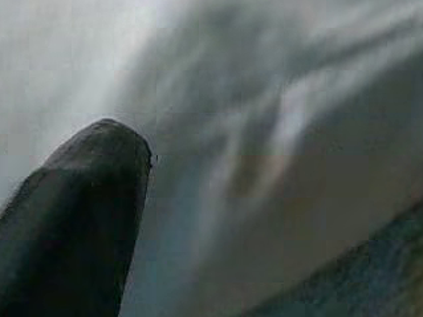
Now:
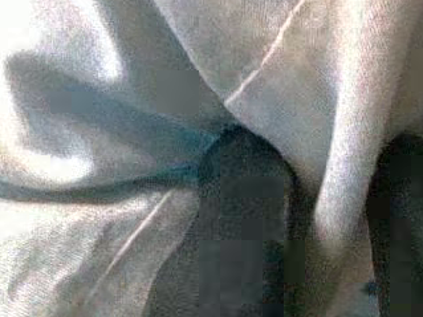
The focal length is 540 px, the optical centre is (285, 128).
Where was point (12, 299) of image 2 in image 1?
out of view
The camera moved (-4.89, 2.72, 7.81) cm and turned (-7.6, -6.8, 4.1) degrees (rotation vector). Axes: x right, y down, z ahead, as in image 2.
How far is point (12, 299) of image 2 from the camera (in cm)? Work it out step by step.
Same point in image 1: out of view, so can't triangulate
Depth ~ 8.4 cm
